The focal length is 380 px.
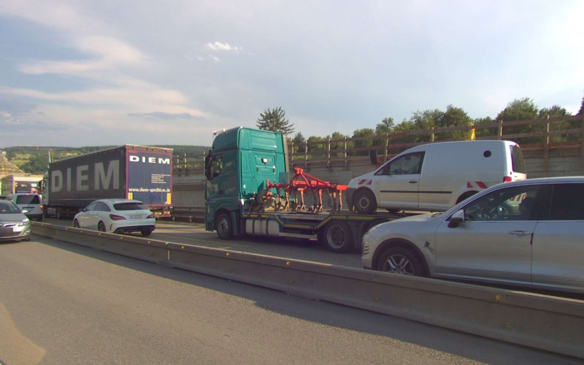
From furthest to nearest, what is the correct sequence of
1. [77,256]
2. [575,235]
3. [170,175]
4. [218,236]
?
[170,175]
[218,236]
[77,256]
[575,235]

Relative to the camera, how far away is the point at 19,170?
39117 mm

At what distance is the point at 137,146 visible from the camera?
19.5 m

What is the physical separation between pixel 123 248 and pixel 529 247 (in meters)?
9.05

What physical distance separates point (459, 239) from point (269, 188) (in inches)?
326

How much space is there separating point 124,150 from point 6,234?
6782 mm

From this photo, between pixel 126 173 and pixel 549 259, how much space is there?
1871cm

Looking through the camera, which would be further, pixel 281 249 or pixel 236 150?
pixel 236 150

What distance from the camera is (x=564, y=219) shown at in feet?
13.4

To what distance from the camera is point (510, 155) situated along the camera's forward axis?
7440 millimetres

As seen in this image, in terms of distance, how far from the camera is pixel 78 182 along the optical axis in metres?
24.0

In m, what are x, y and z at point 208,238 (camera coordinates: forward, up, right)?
(13.98, -2.03, -3.10)

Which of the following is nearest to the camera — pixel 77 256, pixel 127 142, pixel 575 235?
pixel 575 235

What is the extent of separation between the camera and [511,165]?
23.9ft

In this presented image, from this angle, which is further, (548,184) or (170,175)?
(170,175)

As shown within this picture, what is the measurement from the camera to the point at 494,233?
14.9ft

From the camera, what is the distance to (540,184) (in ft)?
14.7

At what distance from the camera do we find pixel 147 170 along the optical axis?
19.9 m

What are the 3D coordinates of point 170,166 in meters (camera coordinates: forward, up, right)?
(20.59, 0.83, -6.53)

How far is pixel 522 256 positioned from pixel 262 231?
824 cm

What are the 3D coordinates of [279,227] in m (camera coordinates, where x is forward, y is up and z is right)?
(11.21, -1.31, -0.36)

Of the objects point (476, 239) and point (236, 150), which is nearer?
point (476, 239)

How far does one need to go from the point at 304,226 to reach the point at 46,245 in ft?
28.3
